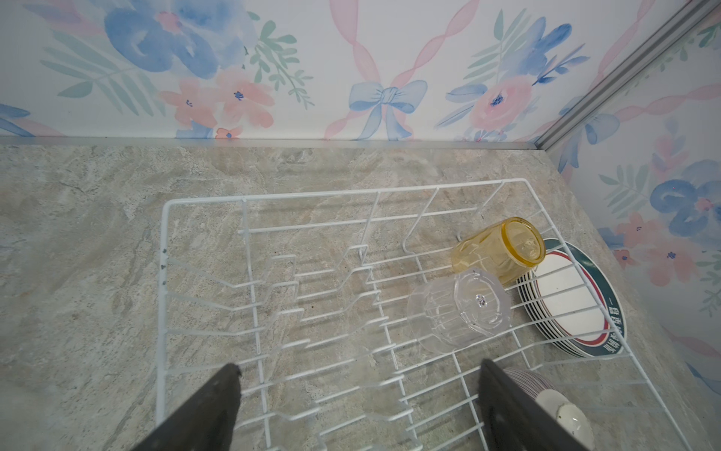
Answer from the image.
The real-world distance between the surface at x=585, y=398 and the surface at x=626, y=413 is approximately 75 mm.
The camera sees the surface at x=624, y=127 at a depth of 550 mm.
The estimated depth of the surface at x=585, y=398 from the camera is 374 mm.
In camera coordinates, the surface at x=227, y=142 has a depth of 401 mm.
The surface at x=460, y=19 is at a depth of 364 mm.
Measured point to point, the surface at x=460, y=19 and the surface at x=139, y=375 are 566 mm apart.
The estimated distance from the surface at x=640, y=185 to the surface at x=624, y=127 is 123 mm.
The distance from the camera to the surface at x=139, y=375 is 247 mm.
